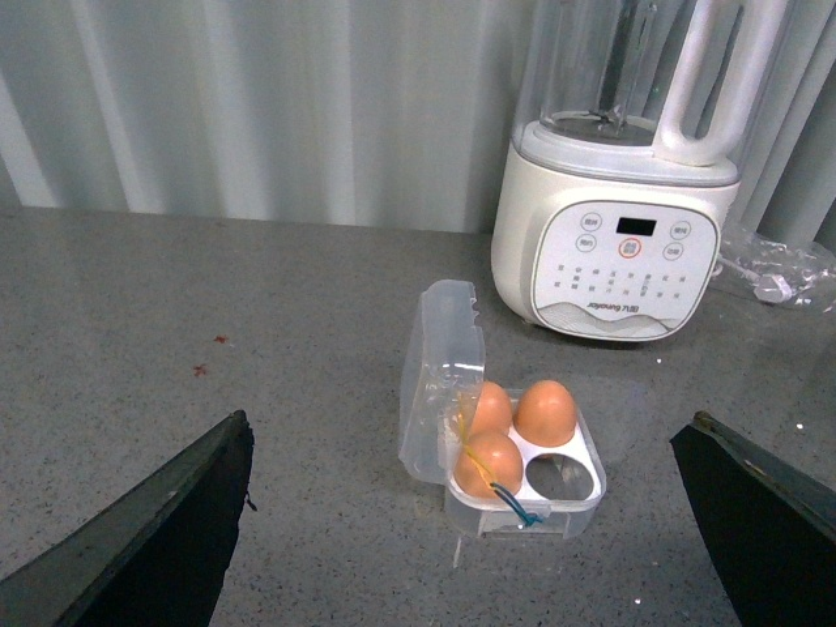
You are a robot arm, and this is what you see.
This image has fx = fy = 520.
**Project the fingertip-to-egg at (x=546, y=410) vector onto the approach axis: how long is it in millimetres? No need to be exact. Leave out the unit.**
191

**How far does the hand need to go straight ahead to be even with the box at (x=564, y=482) in millimetres? No need to be exact. Leave out the unit.**
155

**The box — how much sideways and how much up or down to line up in millimetres? No need to be exact. Leave out the unit. Use signs: + is right and up.**
[84, -183]

**does the gripper need to shift right to line up with the egg at (x=546, y=410)**
Yes.

